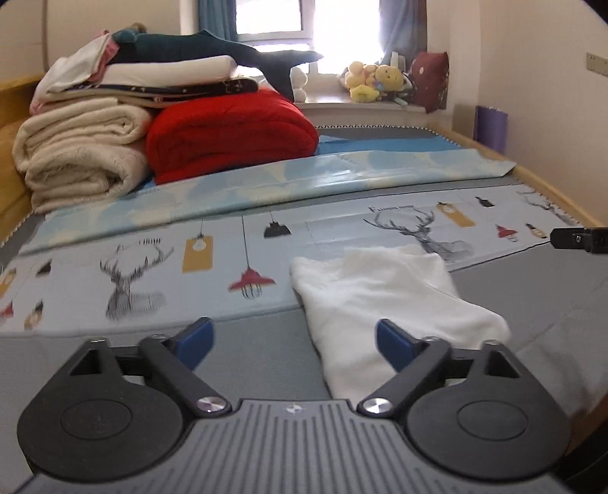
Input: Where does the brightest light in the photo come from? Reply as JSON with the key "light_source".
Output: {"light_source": "window"}
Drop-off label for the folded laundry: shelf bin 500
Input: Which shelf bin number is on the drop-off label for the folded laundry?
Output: The label gives shelf bin 500.
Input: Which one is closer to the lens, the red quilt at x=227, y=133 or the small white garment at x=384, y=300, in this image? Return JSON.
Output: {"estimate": "small white garment"}
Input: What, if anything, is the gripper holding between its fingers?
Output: The gripper is open and holding nothing.
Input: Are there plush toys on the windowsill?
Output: Yes, there are.
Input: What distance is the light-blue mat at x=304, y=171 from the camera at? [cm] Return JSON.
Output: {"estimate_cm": 84.7}
